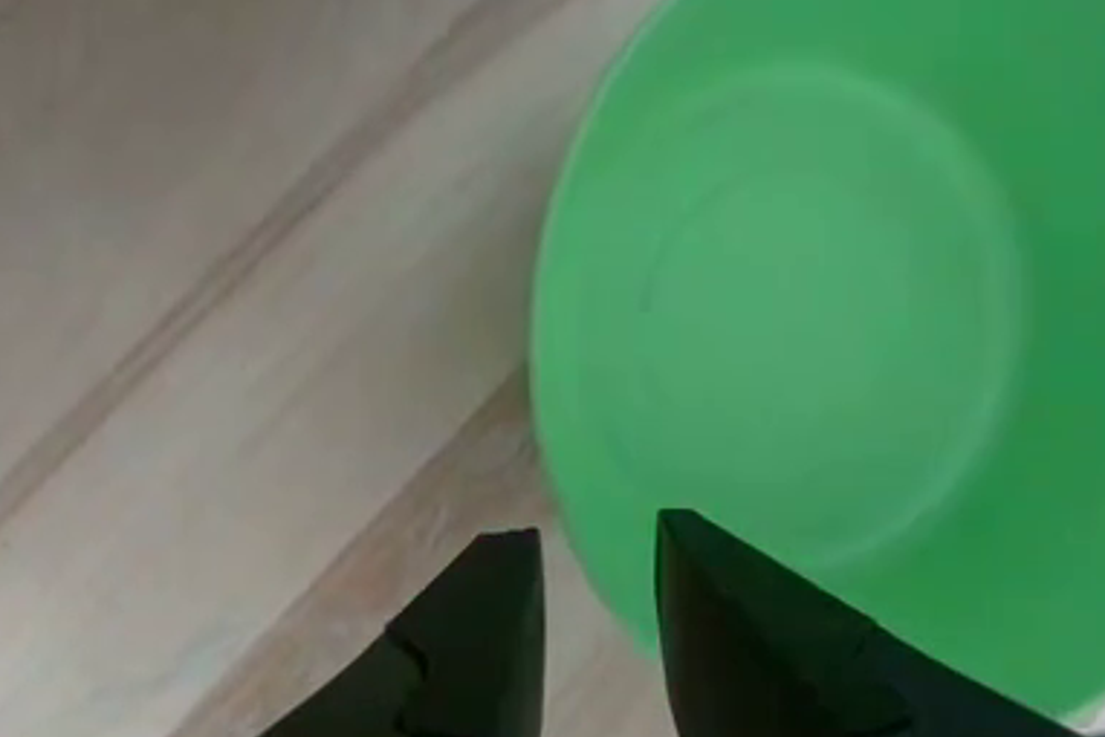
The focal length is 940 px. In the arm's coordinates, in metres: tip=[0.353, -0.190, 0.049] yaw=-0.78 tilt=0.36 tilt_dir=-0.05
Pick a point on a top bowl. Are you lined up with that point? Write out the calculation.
Top bowl: pixel (921, 281)
Spot straight below the gripper: (469, 451)
Offset right in the picture ≈ 0.090 m
Offset up in the picture ≈ 0.030 m
Picture right, in the arm's axes = (cos(yaw), sin(yaw)) = (cos(-0.78), sin(-0.78)) = (0.711, -0.703)
Picture up, in the arm's axes = (-sin(yaw), cos(yaw)) = (0.703, 0.711)
Move = offset right × picture right + offset up × picture up = 0.090 × (0.711, -0.703) + 0.030 × (0.703, 0.711) = (0.085, -0.042) m
New position = tip + move = (0.353, -0.190) + (0.085, -0.042) = (0.438, -0.232) m
Length of the move = √(0.085² + (-0.042)²) = 0.095 m
Lined up (within 0.02 m)? 0.095 ≥ 0.02, so no
